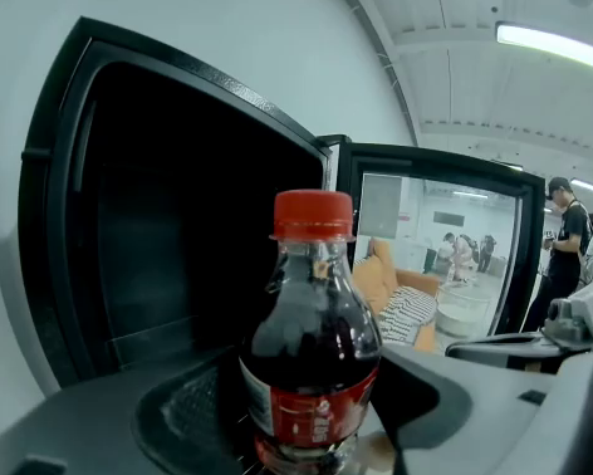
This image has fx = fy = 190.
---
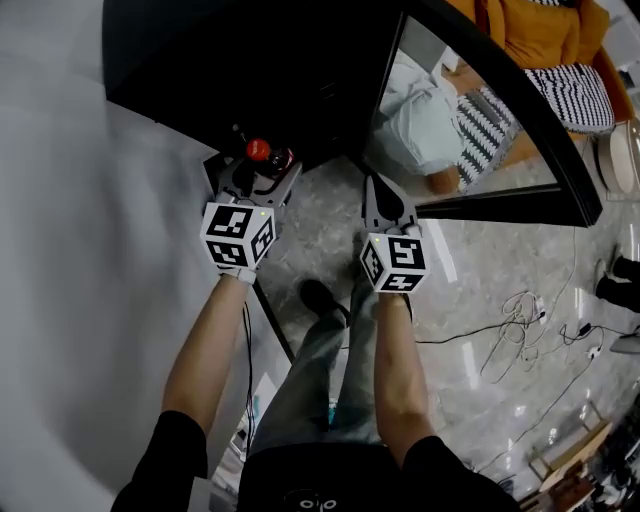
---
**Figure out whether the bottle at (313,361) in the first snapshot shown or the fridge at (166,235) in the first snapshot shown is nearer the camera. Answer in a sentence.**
It looks like the bottle is nearer.

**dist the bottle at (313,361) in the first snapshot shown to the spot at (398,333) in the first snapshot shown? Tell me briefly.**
approx 1008 millimeters

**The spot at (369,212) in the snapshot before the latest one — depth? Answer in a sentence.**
The camera is 318 millimeters from the spot at (369,212) in the snapshot before the latest one.

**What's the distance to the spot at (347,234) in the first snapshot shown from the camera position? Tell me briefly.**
Approximately 95 millimeters.

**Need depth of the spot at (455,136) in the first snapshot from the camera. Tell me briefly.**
Somewhere near 2217 millimeters.

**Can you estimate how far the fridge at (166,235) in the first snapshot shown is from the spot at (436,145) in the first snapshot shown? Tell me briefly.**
Roughly 3482 millimeters.

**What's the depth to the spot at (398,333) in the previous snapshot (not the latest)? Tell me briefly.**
About 826 millimeters from the camera.

